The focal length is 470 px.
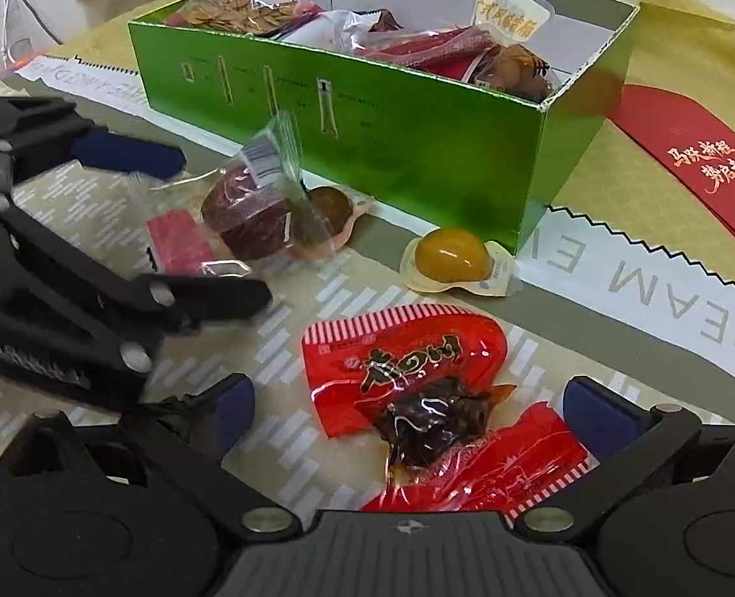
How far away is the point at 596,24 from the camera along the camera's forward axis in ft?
0.87

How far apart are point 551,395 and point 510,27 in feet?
0.57

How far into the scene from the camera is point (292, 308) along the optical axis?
183mm

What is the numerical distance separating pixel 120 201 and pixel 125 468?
200 millimetres

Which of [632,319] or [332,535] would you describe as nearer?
[332,535]

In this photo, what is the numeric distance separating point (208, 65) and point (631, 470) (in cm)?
25.8

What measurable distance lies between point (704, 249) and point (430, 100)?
0.15m

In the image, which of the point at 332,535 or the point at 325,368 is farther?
the point at 325,368

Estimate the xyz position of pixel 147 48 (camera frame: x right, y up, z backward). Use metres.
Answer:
(-0.148, 0.158, -0.258)

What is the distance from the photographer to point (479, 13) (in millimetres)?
211

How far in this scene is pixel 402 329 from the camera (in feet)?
0.54

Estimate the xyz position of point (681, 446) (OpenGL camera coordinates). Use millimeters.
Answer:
(54, -28, -69)

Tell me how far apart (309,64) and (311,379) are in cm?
12.7

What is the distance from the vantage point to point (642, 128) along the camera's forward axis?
10.09 inches

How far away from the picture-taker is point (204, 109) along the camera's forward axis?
10.22 inches

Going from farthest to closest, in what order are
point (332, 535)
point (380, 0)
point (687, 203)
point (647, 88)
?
point (380, 0), point (647, 88), point (687, 203), point (332, 535)

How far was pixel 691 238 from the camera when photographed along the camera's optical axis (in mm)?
192

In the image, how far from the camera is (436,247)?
0.589ft

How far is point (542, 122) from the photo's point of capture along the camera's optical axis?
0.461 ft

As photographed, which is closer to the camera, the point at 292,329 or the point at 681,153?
the point at 292,329

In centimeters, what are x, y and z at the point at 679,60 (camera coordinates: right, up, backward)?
(29.3, 22.4, -34.2)

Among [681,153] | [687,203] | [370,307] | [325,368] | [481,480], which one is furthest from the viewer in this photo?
[681,153]

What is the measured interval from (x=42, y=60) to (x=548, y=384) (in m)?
0.65
